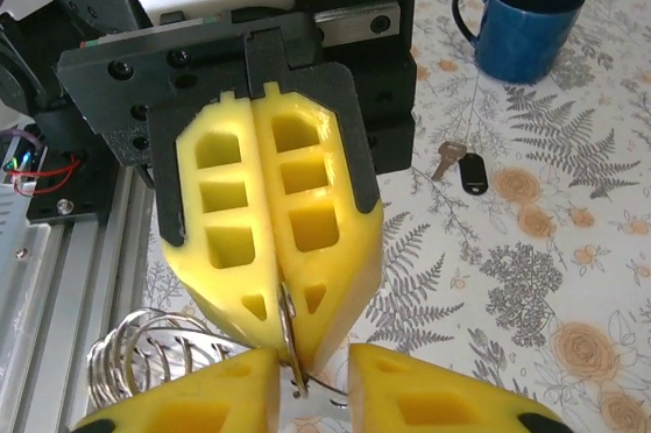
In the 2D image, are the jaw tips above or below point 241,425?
above
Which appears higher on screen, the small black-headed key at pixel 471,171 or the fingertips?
the small black-headed key at pixel 471,171
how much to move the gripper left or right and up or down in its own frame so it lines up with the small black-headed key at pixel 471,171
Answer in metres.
right: 0.147 m; down: 0.082 m
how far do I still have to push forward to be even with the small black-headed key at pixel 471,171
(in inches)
roughly 12.1 in
